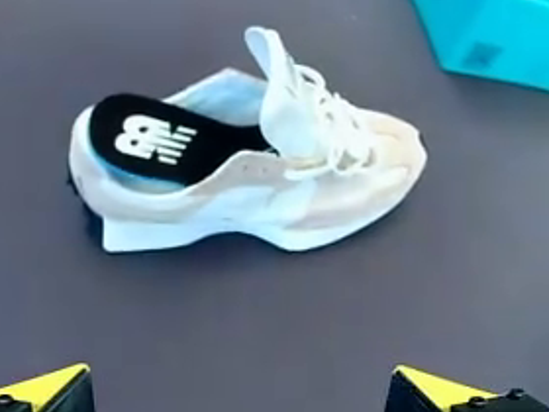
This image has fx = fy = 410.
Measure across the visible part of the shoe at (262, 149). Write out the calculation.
True span ≈ 22.0 cm
Edges: (100, 229), (354, 105)
Span in pixels = √((354 − 100)² + (229 − 105)²) = 283 px
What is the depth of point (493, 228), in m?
0.361
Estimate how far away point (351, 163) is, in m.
0.292
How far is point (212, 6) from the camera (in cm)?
44.8
